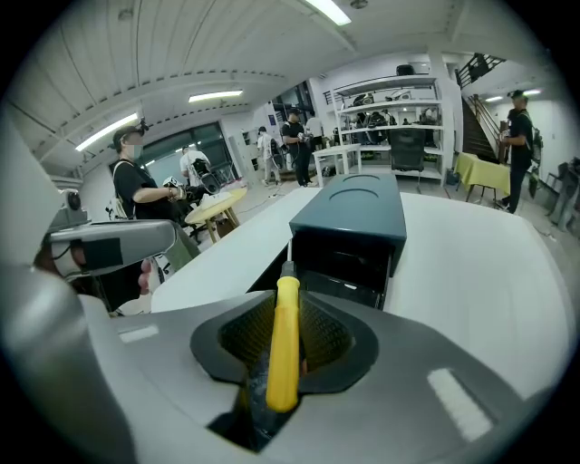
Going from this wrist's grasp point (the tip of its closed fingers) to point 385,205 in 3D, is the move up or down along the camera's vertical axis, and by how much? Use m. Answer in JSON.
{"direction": "up", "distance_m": 0.084}

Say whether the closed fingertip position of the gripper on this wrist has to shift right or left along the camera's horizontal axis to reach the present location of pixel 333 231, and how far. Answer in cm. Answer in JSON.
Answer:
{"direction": "right", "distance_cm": 6.4}

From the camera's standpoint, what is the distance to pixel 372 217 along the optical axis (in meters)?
0.158

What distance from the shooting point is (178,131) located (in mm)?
3143

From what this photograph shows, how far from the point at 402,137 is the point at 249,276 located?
7.693 ft

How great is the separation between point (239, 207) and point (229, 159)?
8.061 feet

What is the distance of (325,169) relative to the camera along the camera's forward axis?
3.370 m

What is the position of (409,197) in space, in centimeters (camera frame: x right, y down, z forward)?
(31.5, -7.8, 28.5)

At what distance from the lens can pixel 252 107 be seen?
3889 mm

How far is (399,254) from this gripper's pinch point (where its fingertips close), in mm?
136

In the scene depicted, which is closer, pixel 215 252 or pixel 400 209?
pixel 400 209

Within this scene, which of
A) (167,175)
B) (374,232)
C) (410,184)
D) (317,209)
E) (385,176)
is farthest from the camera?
(167,175)

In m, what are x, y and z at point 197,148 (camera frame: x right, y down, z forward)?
(-3.041, -2.650, 3.741)

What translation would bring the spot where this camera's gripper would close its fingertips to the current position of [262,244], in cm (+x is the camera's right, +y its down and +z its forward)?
(-5.1, -1.4, 20.1)

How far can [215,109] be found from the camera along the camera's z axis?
3.240 meters

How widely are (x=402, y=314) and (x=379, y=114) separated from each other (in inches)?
127.87

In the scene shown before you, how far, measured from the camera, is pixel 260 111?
13.897 feet

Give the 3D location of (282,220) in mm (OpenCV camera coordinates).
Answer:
(-15, -18, 373)

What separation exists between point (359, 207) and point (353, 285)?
0.367ft

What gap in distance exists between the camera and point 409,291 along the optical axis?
12.7 centimetres

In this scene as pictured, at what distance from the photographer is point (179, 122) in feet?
9.439

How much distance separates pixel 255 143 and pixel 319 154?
307.2cm

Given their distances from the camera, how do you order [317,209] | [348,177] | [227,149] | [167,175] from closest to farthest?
[317,209], [348,177], [167,175], [227,149]

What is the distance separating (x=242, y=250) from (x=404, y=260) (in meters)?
0.310

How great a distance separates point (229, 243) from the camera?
0.344m

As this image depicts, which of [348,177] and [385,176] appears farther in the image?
[348,177]

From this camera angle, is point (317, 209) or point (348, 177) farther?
point (348, 177)
